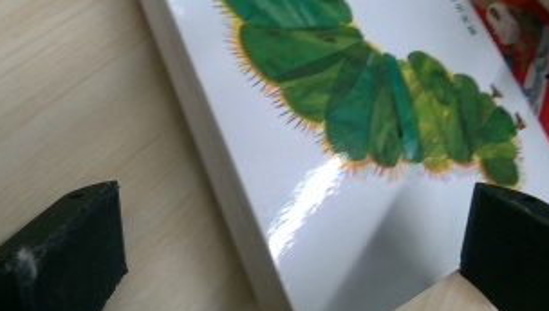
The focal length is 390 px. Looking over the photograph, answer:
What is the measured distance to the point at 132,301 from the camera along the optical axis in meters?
0.094

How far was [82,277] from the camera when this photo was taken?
0.066 meters

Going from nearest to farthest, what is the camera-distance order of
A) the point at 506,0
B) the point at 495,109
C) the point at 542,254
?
the point at 542,254 → the point at 495,109 → the point at 506,0

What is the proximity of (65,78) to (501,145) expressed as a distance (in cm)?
14.1

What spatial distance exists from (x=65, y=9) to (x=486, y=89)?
144mm

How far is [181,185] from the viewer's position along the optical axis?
0.362ft

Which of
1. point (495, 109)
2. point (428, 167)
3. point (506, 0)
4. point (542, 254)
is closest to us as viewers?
point (542, 254)

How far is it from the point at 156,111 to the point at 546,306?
103 millimetres

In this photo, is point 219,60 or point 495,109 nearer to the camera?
point 219,60

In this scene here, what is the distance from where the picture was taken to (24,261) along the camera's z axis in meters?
0.053

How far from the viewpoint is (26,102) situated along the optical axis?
0.100 meters

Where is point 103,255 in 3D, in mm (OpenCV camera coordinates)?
(-33, 19, 73)

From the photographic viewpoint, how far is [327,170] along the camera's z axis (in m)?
0.105

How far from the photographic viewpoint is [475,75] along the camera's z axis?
0.148m

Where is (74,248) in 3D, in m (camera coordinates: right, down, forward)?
(-0.033, 0.016, 0.064)

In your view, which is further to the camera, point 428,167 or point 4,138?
point 428,167

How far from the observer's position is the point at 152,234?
102 millimetres

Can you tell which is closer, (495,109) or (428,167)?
(428,167)

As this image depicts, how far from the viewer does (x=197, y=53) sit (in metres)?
0.100

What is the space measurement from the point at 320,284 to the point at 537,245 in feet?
0.149

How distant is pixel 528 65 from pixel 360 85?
0.426 ft

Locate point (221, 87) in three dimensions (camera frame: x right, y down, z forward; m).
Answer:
(-0.014, -0.017, 0.100)

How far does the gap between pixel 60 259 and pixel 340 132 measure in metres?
0.076
